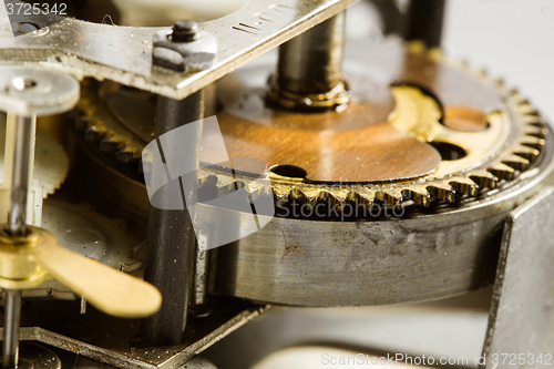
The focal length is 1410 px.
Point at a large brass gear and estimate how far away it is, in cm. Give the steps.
Pixel: (414, 115)
Endpoints: (79, 125), (544, 132)
Size in pixels = √((544 − 79)² + (132 − 125)²) = 465 px
Actual size ≈ 4.3 cm
Distance from the camera = focal length × actual size ÷ size in pixels = 1410 × 4.3 ÷ 465 = 13.0 cm
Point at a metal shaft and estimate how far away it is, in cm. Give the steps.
Pixel: (173, 235)
Endpoints: (164, 344), (182, 100)
Size in pixels = √((182 − 164)² + (344 − 100)²) = 245 px
Actual size ≈ 1.9 cm
Distance from the camera = focal length × actual size ÷ size in pixels = 1410 × 1.9 ÷ 245 = 10.9 cm
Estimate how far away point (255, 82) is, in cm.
13.8
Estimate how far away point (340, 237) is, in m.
0.12
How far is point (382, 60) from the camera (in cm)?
15.1
